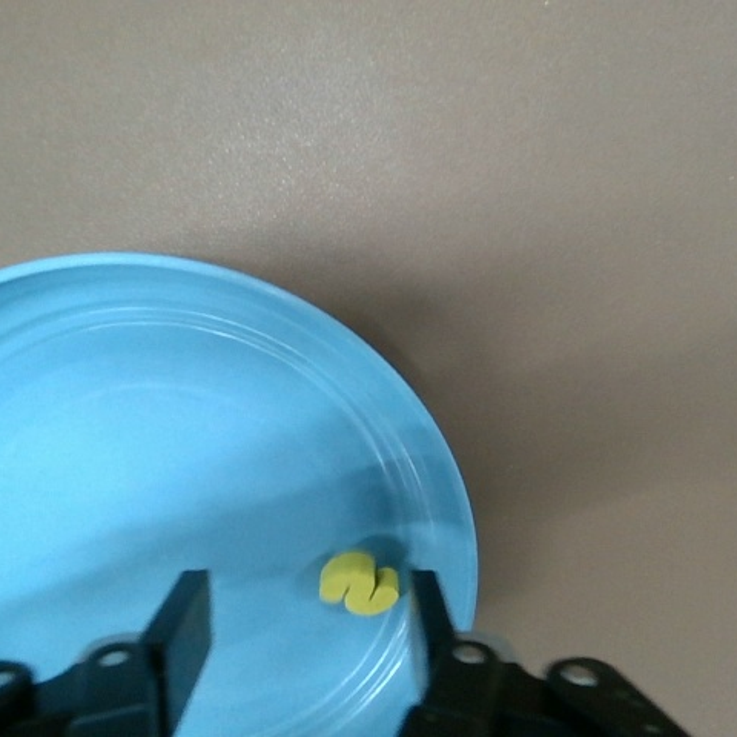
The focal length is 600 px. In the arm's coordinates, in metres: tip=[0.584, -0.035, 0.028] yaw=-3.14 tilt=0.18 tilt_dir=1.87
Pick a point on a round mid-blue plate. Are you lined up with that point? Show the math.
Round mid-blue plate: pixel (86, 429)
Where the gripper would land: (308, 549)
Offset right in the picture ≈ -0.065 m
Offset up in the picture ≈ 0.042 m
Picture right, in the arm's axes = (cos(yaw), sin(yaw)) = (cos(-3.14), sin(-3.14)) = (-1.000, -0.002)
Picture up, in the arm's axes = (-sin(yaw), cos(yaw)) = (0.002, -1.000)
Move = offset right × picture right + offset up × picture up = -0.065 × (-1.000, -0.002) + 0.042 × (0.002, -1.000) = (0.065, -0.042) m
New position = tip + move = (0.584, -0.035) + (0.065, -0.042) = (0.649, -0.077) m
Length of the move = √(0.065² + (-0.042)²) = 0.077 m
Lined up (within 0.02 m)? 0.077 ≥ 0.02, so no
